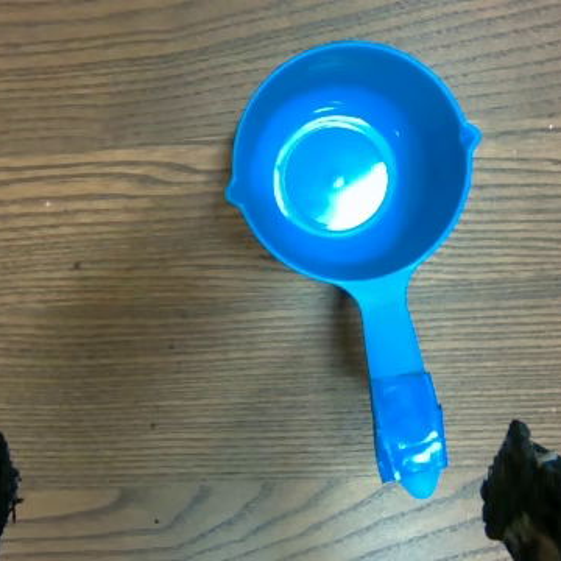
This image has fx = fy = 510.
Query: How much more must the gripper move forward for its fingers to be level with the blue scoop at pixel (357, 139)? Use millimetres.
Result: 156 millimeters.
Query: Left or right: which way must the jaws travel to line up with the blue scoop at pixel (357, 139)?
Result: Right.
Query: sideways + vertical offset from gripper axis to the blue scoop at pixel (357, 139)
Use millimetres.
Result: Right by 43 millimeters, up by 30 millimeters.
